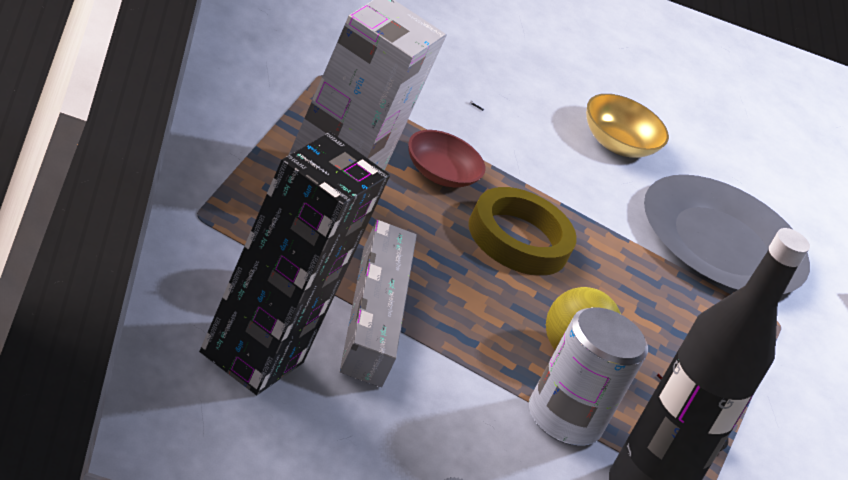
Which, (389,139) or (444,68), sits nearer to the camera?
(389,139)

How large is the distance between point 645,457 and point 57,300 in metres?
1.406

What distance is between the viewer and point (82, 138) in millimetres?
3767

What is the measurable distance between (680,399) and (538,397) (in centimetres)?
15.6

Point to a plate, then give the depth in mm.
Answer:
(716, 228), 2677 mm

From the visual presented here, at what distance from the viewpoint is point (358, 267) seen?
2395 mm

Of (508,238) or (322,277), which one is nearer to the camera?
(322,277)

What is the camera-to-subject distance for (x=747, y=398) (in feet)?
7.211

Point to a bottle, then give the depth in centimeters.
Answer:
(712, 375), 217.4 centimeters

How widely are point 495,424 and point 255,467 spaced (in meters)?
0.264

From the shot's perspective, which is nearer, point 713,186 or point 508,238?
point 508,238

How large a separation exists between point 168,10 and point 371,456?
204.4 centimetres

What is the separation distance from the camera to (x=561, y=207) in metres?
2.605

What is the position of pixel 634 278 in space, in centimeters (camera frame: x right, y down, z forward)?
(21.2, 3.9, 255.4)

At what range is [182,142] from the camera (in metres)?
2.448

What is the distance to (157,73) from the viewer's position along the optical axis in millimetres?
3971

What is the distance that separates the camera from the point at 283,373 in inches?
87.53

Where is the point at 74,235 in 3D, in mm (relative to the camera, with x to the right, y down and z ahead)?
(-493, -6, 3582)

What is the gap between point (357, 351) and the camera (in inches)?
88.47
